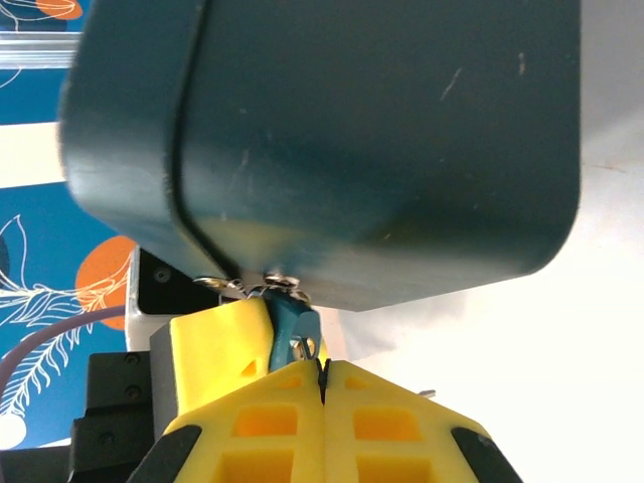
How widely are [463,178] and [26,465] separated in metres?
0.23

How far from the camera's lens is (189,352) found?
0.405 feet

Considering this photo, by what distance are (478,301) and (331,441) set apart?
14.8cm

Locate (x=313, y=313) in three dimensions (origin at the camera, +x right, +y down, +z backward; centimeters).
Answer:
(-0.2, 2.2, -12.0)

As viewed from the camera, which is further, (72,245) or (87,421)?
(72,245)

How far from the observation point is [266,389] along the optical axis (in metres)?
0.08

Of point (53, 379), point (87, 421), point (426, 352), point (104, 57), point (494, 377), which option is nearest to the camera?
point (104, 57)

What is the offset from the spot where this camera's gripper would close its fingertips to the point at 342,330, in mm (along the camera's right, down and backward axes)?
(20, 53, -289)

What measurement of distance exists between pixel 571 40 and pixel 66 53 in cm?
84.6

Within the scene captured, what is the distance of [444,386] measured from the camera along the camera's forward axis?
0.23 metres

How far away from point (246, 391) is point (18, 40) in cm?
84.7

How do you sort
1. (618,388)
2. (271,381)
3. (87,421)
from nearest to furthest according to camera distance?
(271,381) < (618,388) < (87,421)

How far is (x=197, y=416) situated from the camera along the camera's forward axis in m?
0.07

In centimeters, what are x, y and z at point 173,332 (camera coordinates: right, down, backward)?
(-4.8, 3.0, -12.9)

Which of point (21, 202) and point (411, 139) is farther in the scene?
point (21, 202)

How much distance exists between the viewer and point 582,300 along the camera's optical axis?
0.14 m

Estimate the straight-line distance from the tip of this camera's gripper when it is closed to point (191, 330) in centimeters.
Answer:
5.5

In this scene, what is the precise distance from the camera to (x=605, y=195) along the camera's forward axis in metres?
0.12

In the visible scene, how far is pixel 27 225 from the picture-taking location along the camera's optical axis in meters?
0.65

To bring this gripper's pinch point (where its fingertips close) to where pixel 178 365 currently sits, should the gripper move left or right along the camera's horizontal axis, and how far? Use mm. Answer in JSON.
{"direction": "left", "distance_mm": 45}

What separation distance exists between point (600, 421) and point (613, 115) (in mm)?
103

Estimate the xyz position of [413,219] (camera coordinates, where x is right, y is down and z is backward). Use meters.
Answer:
(0.014, -0.003, -0.060)

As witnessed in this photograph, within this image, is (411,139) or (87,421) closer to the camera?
(411,139)

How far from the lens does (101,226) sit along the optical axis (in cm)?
67.6

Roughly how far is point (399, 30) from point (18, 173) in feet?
2.60

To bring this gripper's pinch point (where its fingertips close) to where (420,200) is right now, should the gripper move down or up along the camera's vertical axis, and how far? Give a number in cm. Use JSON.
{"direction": "up", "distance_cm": 4.0}

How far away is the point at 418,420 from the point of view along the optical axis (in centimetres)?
6.6
